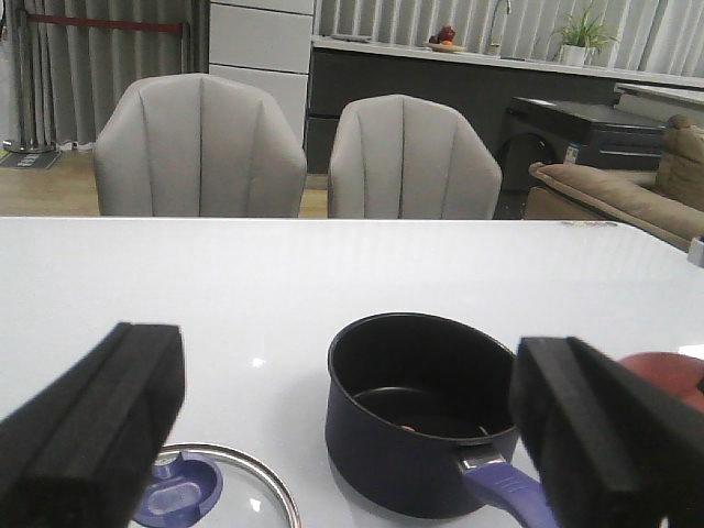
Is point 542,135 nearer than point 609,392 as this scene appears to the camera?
No

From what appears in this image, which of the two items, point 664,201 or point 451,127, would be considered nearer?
point 451,127

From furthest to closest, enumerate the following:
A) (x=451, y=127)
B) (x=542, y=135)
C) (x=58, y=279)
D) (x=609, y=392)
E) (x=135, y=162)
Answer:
(x=542, y=135), (x=451, y=127), (x=135, y=162), (x=58, y=279), (x=609, y=392)

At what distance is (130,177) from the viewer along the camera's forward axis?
1226mm

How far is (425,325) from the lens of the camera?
51.9 centimetres

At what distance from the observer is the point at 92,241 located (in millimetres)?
784

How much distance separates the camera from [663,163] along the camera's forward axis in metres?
1.859

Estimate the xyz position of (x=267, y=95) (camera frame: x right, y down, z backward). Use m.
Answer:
(-0.215, -0.365, -1.368)

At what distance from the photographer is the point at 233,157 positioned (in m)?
1.334

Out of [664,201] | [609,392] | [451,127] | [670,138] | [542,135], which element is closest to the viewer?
[609,392]

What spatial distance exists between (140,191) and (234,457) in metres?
0.953

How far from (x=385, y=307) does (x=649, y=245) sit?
63.5cm

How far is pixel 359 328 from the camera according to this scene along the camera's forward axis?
0.494 meters

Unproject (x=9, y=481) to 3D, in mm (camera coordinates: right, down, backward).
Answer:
(-41, 29, -64)

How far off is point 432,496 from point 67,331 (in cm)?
41.4

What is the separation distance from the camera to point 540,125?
7.121ft

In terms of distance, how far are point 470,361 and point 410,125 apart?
1035 millimetres

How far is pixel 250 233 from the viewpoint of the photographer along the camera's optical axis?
0.878m

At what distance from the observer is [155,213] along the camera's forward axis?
1315 mm

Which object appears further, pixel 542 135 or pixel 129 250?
pixel 542 135

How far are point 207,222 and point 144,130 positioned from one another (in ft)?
1.577

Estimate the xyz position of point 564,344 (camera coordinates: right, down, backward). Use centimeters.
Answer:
(3.8, 1.9, -9.7)

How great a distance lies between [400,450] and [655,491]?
0.336 meters
